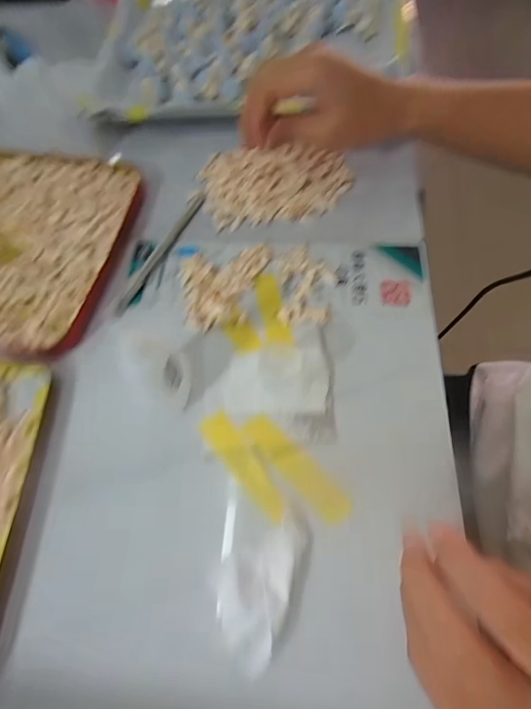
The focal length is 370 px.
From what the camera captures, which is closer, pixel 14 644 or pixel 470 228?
pixel 14 644

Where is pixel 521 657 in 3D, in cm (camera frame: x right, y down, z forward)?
(9.0, 10.7, 12.8)

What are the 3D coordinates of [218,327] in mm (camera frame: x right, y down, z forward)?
(-36, -21, 280)

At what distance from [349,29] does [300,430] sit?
19.23 inches

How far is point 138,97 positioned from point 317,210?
22.7 centimetres

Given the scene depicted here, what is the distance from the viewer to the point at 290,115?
0.269 metres

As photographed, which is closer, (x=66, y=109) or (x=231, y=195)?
(x=231, y=195)

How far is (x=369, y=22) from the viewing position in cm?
42.6

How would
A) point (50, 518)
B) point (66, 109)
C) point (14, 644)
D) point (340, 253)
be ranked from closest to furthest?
point (14, 644), point (50, 518), point (340, 253), point (66, 109)

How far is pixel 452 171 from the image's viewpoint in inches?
14.16

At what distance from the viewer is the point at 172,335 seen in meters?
0.287

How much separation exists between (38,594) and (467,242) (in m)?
0.502

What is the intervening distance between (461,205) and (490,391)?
20.2 centimetres

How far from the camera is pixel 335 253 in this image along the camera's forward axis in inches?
12.19

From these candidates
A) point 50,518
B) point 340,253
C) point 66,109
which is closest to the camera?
point 50,518

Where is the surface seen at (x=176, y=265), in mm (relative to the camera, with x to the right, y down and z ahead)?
(-76, -76, 312)

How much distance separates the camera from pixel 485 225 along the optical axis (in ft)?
1.330

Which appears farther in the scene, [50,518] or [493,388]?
[493,388]

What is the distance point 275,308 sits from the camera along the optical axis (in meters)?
0.285

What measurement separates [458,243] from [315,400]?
0.304 m

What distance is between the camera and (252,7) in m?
0.439

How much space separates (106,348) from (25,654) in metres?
0.188

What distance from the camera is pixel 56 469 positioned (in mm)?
250
